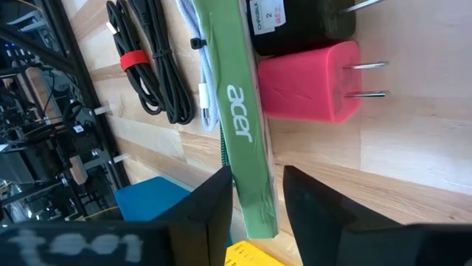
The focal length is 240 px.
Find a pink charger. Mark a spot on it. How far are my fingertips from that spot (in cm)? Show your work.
Where the fingertips would meet: at (259, 177), depth ~ 11.0 cm
Pink charger: at (310, 86), depth ~ 10.3 cm
Forward = object depth - fingertip depth = 10.3 - 11.0 = -0.7 cm
Right of the fingertips ~ 2.2 cm
Down from the fingertips ~ -4.0 cm
Straight-line distance = sqrt(forward**2 + right**2 + down**2) = sqrt((-0.7)**2 + 2.2**2 + (-4.0)**2) = 4.6 cm
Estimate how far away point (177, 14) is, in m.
0.20
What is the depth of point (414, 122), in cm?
11.0
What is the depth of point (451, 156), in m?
0.10
